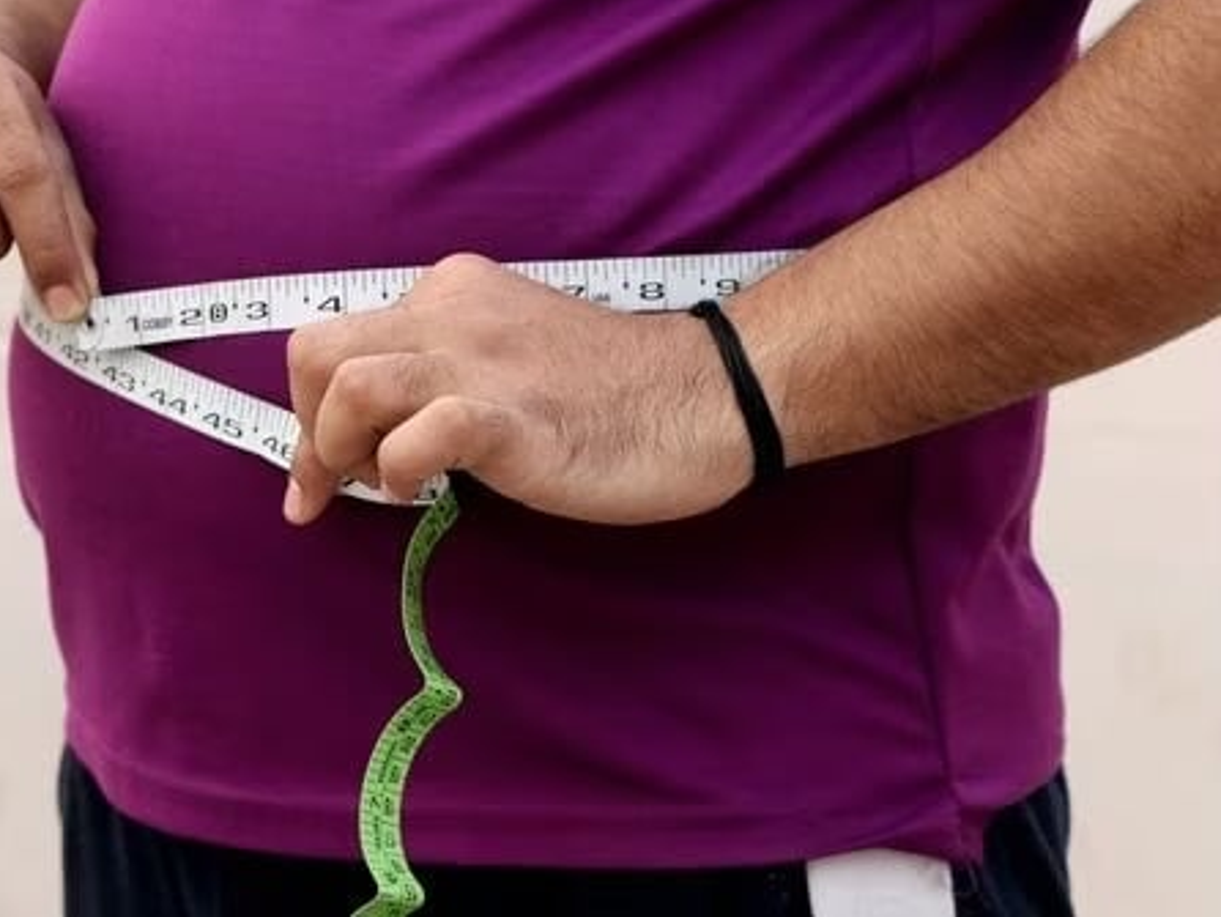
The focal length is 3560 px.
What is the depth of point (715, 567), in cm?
124.0
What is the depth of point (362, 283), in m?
1.241
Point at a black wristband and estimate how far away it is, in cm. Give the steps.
Position in the image: (746, 392)
Edge pixels: (710, 299), (778, 474)
Span in the image = sqrt((778 - 710)**2 + (474 - 299)**2) = 188 px
Real span ~ 6.2 cm
Depth = focal length * real span / span in the image = 3560 * 6.2 / 188 = 117.4 cm
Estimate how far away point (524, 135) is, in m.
1.231
